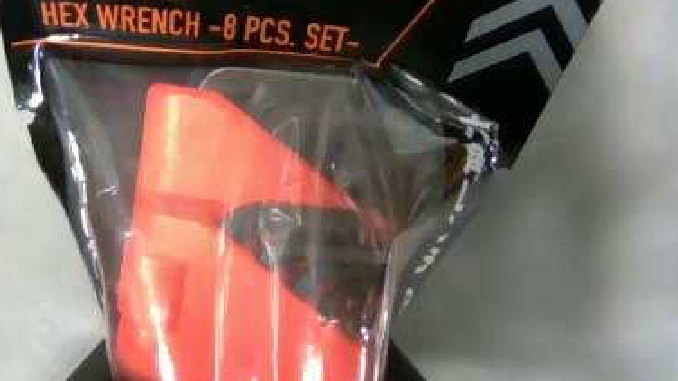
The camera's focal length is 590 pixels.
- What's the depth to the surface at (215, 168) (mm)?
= 75
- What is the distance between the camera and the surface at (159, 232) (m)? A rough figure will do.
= 0.07
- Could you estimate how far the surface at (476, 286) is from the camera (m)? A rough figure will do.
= 0.12
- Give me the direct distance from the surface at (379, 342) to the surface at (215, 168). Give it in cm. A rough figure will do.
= 3
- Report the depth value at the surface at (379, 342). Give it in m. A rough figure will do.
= 0.08
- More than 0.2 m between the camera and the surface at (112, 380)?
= no
